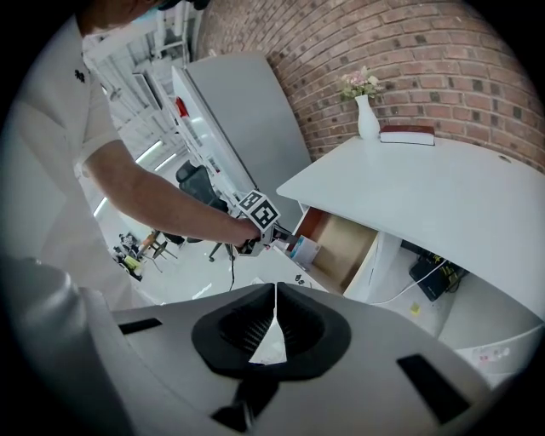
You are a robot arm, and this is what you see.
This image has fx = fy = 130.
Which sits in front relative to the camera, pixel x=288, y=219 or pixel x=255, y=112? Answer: pixel x=255, y=112
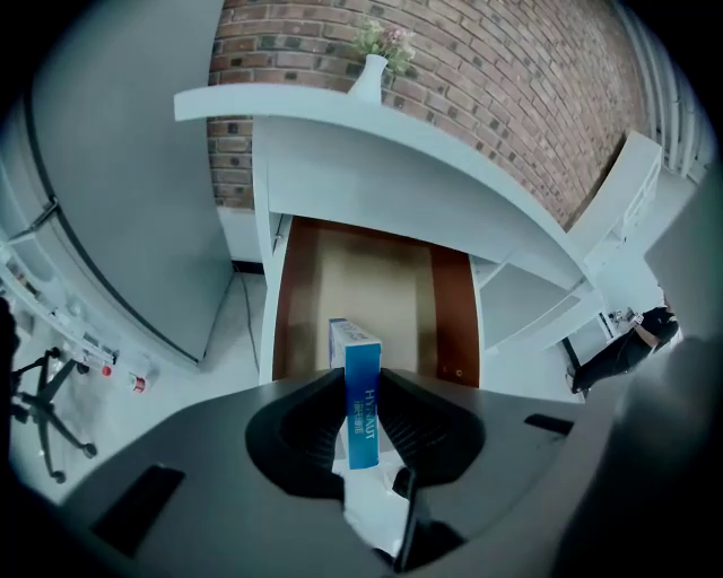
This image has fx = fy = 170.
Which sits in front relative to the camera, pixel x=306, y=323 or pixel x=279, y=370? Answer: pixel x=279, y=370
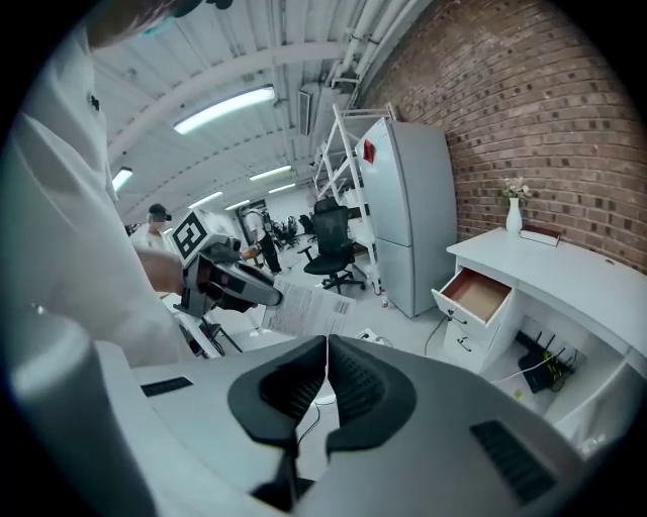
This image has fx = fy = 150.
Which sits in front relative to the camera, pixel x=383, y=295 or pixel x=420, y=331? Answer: pixel x=420, y=331
